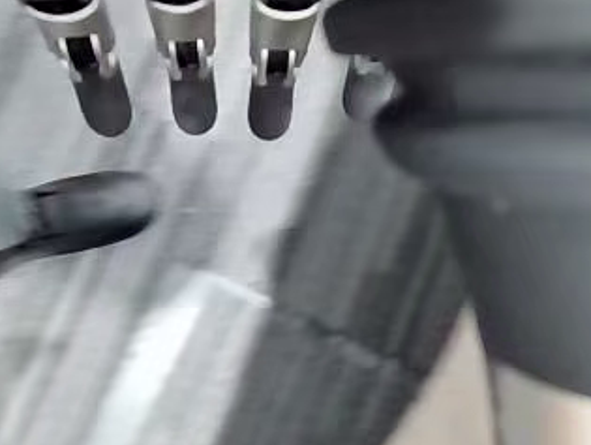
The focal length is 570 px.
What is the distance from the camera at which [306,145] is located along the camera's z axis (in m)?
0.593

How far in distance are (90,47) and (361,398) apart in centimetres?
52.2

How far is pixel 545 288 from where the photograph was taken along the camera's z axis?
0.242 feet

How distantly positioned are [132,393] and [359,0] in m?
0.545

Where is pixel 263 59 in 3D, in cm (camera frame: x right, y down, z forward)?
(-0.9, -4.7, 16.0)

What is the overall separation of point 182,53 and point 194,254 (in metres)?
0.422

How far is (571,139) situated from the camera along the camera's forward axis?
0.061 metres

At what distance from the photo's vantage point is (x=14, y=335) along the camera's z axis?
20.80 inches

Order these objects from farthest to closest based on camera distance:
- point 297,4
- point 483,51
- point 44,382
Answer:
1. point 44,382
2. point 297,4
3. point 483,51

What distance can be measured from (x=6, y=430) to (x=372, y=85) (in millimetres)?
504

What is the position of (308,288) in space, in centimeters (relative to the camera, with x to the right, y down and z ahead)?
(1.1, 6.6, 58.9)

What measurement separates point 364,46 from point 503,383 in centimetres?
5.4

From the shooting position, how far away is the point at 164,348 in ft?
1.833

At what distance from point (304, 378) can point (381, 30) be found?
0.548 meters

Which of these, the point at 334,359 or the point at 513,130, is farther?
the point at 334,359

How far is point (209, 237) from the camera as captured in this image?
0.570 metres

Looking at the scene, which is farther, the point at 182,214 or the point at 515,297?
the point at 182,214

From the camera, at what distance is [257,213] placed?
0.581 meters

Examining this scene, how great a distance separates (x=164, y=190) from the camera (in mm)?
562

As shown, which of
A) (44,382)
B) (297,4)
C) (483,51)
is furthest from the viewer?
(44,382)

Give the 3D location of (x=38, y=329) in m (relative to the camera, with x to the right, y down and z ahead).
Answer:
(-0.248, 0.103, 0.533)

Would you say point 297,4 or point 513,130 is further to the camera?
point 297,4

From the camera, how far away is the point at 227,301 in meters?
0.572
